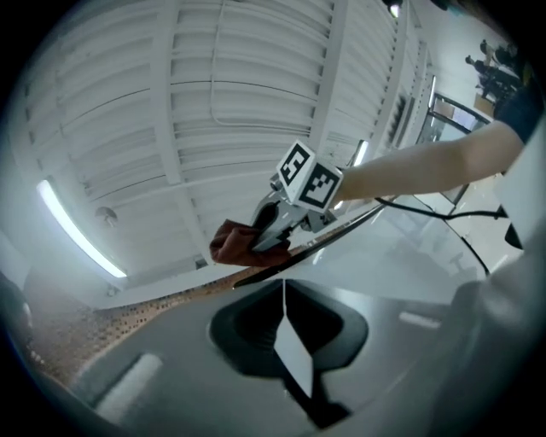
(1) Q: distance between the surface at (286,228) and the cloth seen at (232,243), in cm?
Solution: Roughly 9.2 centimetres.
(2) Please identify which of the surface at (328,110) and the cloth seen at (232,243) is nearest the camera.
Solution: That's the cloth seen at (232,243).
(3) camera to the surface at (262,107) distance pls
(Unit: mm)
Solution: About 946 millimetres from the camera.
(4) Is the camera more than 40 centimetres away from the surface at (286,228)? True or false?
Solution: False.
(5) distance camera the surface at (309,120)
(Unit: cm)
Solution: I'd estimate 123.9 centimetres.
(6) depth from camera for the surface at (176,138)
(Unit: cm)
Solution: 78.2 centimetres or so.
